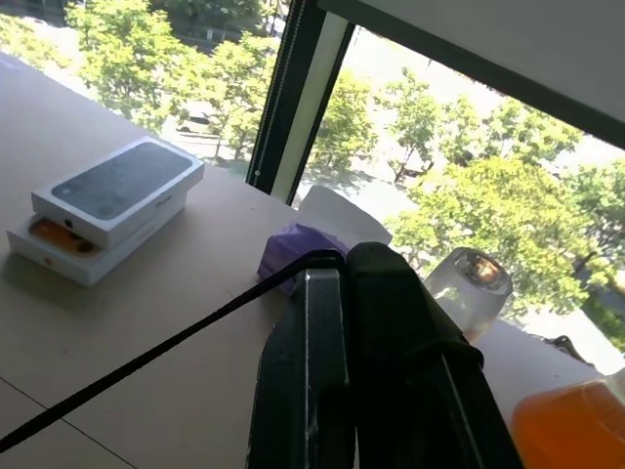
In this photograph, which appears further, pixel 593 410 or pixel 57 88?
pixel 57 88

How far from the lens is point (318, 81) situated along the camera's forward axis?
74.6 cm

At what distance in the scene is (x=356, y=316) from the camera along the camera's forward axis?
0.068m

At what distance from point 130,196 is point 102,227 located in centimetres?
5.0

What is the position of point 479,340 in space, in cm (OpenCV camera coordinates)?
(20.5, 12.7, 45.6)

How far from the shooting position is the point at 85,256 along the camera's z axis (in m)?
0.340

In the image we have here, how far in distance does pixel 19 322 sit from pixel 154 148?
0.755ft

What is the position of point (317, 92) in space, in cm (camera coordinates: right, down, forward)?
(2.2, -28.0, 76.0)

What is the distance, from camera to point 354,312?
6.9 cm

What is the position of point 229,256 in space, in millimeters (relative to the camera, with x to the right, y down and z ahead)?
(-88, 25, 438)

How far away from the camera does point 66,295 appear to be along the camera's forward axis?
1.115 feet

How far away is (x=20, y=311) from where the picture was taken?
317 millimetres

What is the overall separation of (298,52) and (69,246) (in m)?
0.514

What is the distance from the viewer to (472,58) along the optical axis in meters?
0.536

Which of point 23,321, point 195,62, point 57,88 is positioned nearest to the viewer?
point 23,321

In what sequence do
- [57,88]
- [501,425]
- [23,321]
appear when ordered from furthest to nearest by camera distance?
[57,88] → [23,321] → [501,425]

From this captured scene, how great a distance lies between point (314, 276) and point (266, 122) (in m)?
0.715

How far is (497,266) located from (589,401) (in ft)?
0.459

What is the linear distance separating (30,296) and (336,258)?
0.350 meters

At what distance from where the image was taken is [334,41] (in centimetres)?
71.1

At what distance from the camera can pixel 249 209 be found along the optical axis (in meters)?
0.519

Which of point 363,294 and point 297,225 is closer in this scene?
point 363,294

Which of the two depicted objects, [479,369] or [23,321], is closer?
[479,369]
